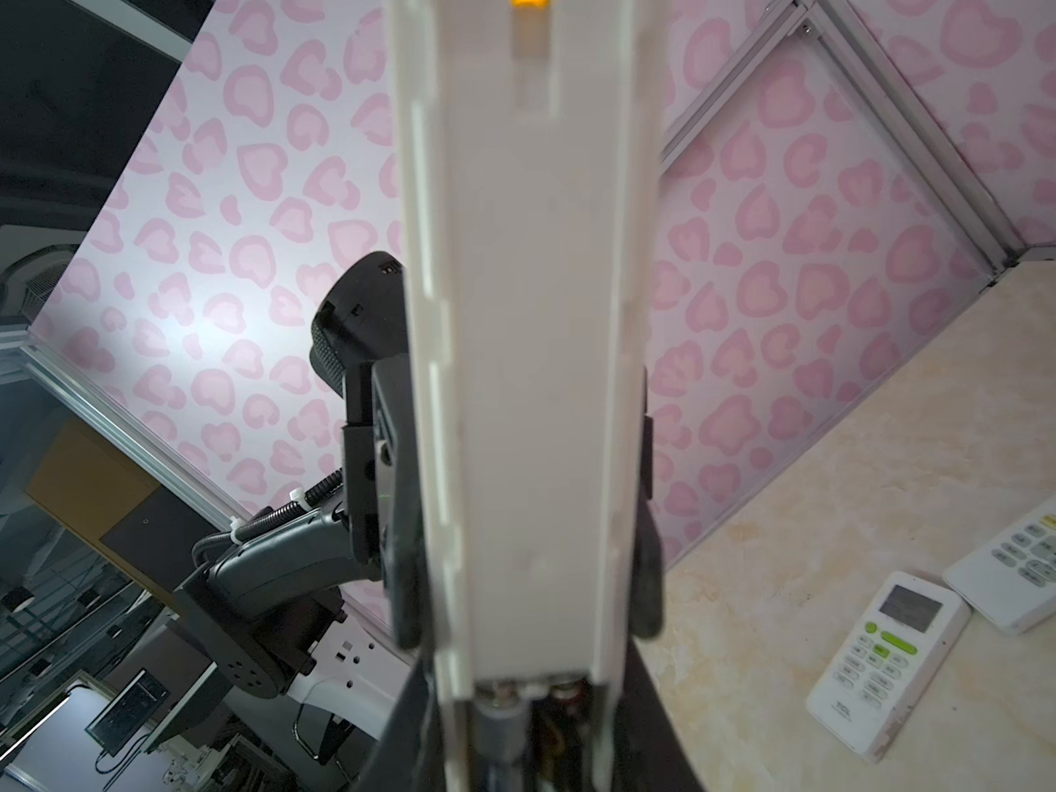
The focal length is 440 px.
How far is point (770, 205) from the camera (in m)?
0.59
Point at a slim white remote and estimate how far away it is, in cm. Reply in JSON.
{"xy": [867, 691], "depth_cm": 34.3}
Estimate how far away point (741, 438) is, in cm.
67.0
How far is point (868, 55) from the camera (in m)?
0.52
